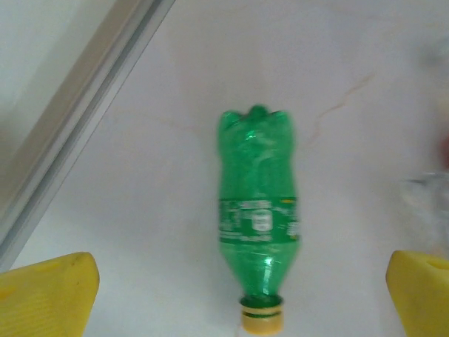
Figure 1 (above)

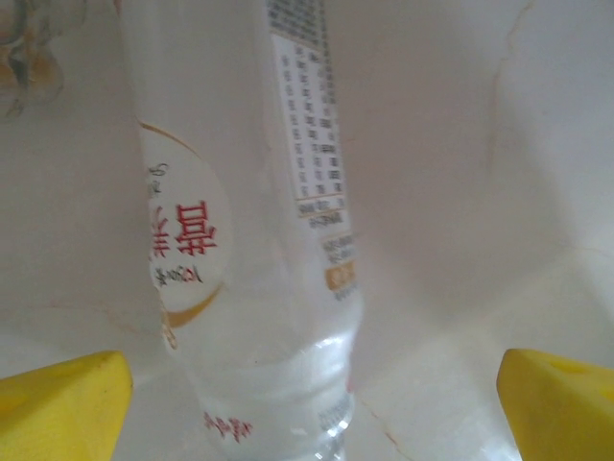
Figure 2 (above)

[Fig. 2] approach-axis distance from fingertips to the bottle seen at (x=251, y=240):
0.7 inches
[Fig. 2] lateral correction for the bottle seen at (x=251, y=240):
left
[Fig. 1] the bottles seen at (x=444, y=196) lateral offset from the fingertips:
6.8 inches right
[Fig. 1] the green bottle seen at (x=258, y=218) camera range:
7.7 inches
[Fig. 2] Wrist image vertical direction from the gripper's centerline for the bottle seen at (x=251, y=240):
up
